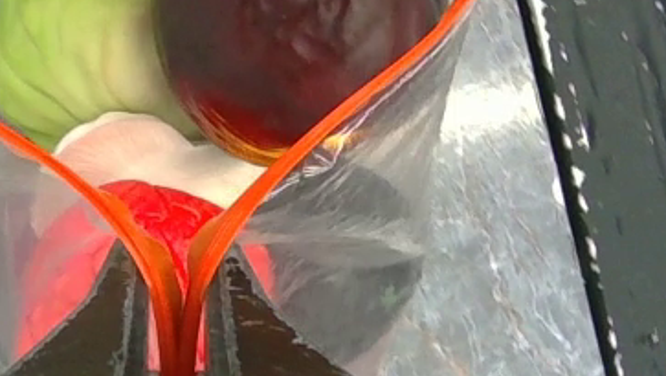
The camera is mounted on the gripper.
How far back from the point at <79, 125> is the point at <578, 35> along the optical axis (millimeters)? About 185 millimeters
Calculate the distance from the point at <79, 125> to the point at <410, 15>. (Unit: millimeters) About 95 millimeters
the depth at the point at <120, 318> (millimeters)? About 98 millimeters
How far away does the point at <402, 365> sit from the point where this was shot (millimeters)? About 375 millimeters
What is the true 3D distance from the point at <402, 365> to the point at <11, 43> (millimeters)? About 232 millimeters
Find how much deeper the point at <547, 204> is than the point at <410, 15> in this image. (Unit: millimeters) About 203 millimeters
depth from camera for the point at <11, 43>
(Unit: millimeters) About 226 millimeters
